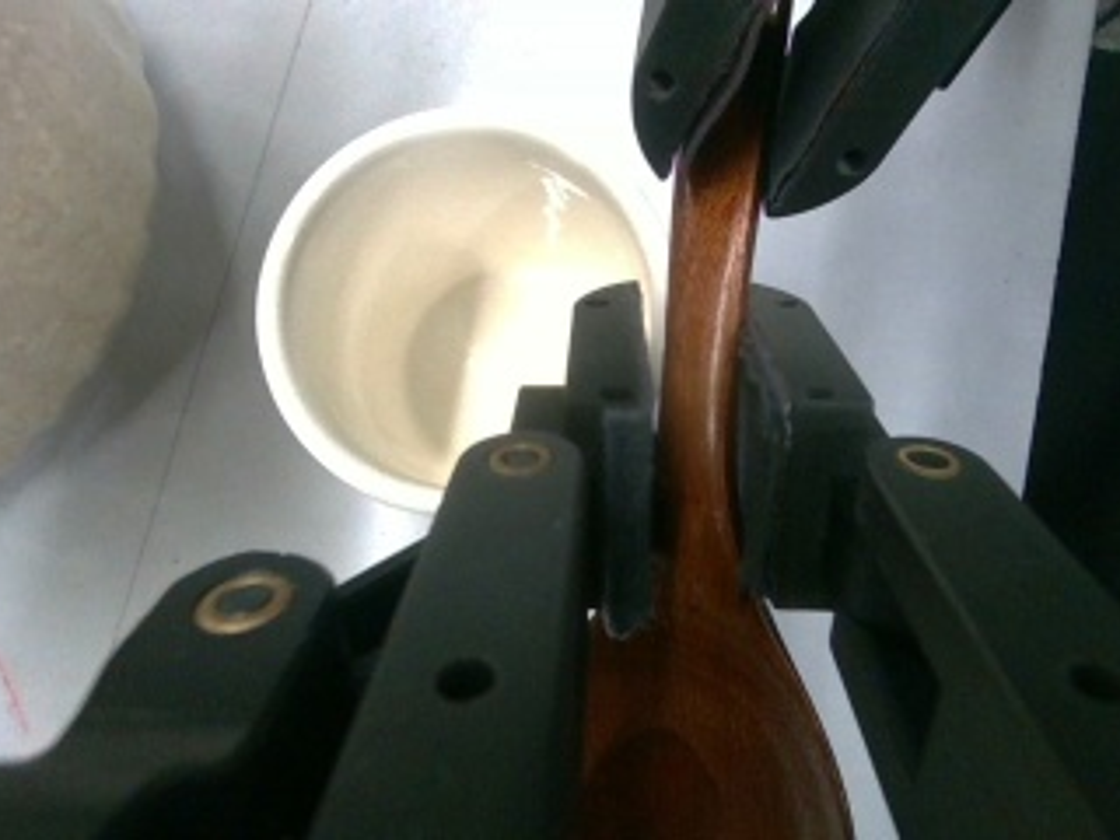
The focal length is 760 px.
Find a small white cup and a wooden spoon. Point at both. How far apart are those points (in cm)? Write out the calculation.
Small white cup: at (463, 222), depth ≈ 14.9 cm
Wooden spoon: at (708, 764), depth ≈ 9.3 cm
Difference across the image ≈ 9.1 cm
Depth difference = 14.9 − 9.3 = 5.6 cm
Total distance = √(difference across the image² + depth difference²) = √(9.1² + 5.6²) = 10.7 cm
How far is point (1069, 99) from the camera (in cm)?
20.0
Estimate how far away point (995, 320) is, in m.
0.191
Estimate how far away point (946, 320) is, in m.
0.190
